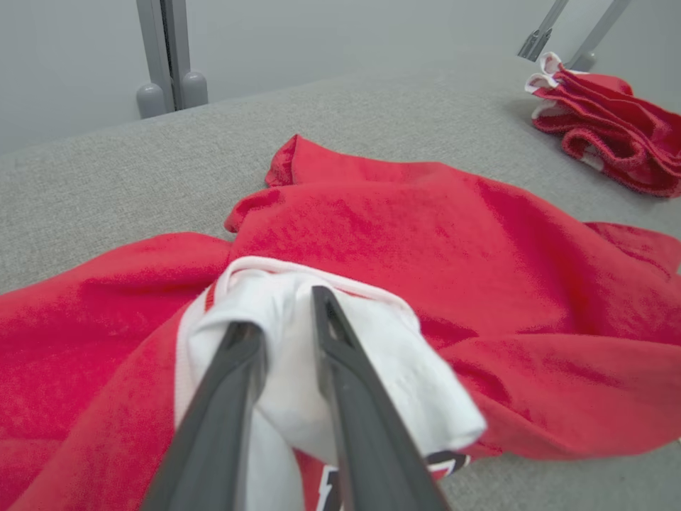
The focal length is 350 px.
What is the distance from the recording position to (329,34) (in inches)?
23.49

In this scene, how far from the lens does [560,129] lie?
1.047 feet

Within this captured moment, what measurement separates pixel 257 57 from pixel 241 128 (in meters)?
0.371

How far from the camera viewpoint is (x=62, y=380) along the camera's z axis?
4.47 inches

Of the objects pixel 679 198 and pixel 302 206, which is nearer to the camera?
pixel 302 206

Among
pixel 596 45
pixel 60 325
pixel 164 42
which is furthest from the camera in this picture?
pixel 596 45

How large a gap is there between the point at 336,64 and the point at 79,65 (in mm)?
437

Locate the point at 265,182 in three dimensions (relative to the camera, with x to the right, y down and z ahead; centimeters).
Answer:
(-4.6, -4.5, 21.2)

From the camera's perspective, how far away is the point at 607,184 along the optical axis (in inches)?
12.01

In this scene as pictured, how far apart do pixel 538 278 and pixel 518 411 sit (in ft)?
0.242

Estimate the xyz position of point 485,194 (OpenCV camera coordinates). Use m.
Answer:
(0.077, -0.032, 0.197)

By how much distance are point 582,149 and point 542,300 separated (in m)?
0.207

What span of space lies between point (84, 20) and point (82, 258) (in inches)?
14.37

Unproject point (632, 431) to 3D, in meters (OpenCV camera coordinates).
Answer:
(0.109, 0.066, 0.140)

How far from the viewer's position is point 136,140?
226 millimetres

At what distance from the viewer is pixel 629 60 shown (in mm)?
877

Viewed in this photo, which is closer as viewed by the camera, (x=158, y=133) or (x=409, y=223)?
(x=409, y=223)

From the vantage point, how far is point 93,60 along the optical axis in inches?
15.08

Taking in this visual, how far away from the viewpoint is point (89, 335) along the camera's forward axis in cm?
11.9

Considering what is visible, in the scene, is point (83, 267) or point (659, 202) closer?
point (83, 267)

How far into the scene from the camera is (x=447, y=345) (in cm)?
14.7

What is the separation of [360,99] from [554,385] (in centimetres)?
25.7

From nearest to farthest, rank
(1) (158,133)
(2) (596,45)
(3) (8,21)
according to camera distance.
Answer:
1. (1) (158,133)
2. (3) (8,21)
3. (2) (596,45)
